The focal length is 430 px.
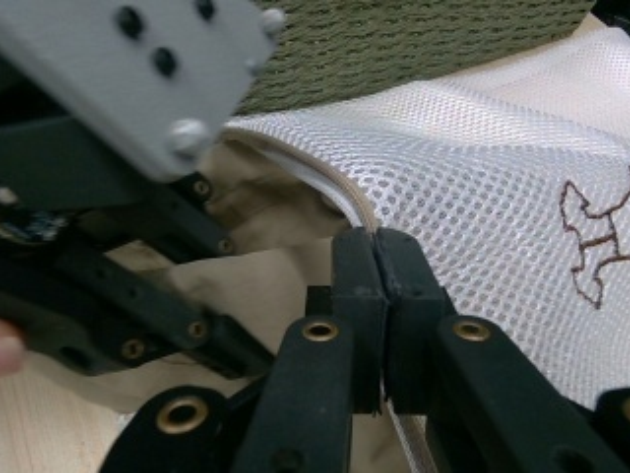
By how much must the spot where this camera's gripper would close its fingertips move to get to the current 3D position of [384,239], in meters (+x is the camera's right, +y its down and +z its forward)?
(0.007, -0.006, 0.016)

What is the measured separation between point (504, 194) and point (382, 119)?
0.438 ft

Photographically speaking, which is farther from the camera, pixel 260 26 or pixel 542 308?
pixel 542 308

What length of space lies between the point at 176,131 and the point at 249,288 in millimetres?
95

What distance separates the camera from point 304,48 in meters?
0.247

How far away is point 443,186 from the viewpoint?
0.172 metres

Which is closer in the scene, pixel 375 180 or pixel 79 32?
pixel 79 32

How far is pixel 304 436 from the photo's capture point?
2.53 inches

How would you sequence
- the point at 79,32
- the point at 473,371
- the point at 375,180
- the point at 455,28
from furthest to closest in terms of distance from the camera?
the point at 455,28
the point at 375,180
the point at 473,371
the point at 79,32

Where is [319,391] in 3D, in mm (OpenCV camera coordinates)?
(1, 27, 74)

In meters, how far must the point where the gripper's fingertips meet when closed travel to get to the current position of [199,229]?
0.062

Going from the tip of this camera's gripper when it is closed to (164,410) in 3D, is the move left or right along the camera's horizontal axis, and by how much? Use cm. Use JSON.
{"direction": "left", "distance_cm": 3.9}

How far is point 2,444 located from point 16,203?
0.549 ft

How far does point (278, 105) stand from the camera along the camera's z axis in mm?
276

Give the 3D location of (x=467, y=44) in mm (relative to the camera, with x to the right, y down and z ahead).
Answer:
(113, -142, 309)

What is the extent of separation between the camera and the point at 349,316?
100 millimetres

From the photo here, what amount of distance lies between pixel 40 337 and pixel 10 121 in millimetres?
58

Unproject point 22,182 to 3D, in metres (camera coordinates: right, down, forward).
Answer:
(-0.048, -0.009, 0.073)

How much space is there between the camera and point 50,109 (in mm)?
64

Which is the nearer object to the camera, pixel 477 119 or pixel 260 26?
pixel 260 26

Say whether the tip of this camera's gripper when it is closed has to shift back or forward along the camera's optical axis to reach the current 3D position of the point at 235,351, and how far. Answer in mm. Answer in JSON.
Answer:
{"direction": "forward", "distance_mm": 38}

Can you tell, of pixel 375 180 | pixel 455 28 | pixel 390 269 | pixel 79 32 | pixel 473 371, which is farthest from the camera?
pixel 455 28

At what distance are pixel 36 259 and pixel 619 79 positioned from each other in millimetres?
415

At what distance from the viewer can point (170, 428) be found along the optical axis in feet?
0.229

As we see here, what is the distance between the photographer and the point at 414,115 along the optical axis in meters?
0.300

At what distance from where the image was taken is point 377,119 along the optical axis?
11.68 inches

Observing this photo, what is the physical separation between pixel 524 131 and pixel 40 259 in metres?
0.292
